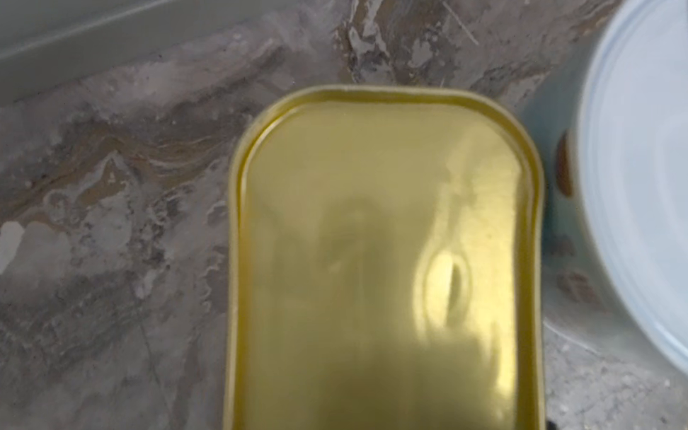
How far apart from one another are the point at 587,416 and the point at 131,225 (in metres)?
0.132

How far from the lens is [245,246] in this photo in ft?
0.276

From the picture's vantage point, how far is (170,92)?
0.137 metres

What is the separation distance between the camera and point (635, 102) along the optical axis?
72mm

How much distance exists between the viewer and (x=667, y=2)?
0.073 metres

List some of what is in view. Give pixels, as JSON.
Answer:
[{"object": "gold tin", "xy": [381, 293]}]

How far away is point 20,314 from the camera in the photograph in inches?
5.31

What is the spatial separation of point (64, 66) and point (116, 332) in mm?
67

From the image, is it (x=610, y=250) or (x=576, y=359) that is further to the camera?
(x=576, y=359)

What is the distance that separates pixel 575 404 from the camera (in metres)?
0.127

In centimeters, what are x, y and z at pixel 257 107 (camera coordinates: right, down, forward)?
(-2.4, -2.9, 13.6)

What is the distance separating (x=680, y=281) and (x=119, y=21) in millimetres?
130

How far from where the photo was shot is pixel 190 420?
0.430ft

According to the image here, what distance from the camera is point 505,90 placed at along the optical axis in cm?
13.3

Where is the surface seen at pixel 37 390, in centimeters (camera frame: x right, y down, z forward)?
(-7.8, 4.1, 13.3)

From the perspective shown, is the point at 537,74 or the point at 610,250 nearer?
the point at 610,250

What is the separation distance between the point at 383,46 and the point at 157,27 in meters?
0.061
